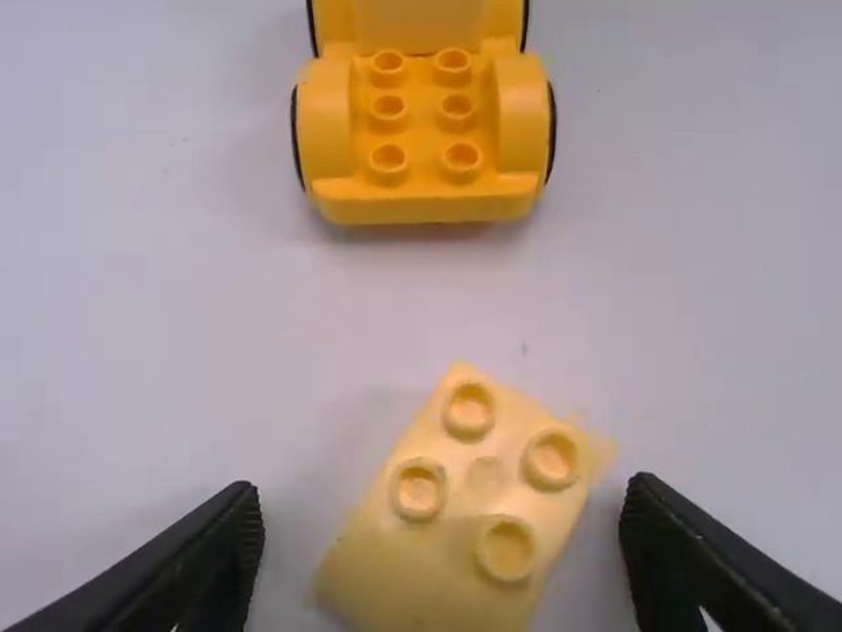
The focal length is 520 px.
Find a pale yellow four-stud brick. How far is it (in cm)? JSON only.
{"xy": [480, 481], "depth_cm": 8.7}
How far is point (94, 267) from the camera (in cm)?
12.8
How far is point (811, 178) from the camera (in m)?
0.143
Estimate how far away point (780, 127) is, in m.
0.152
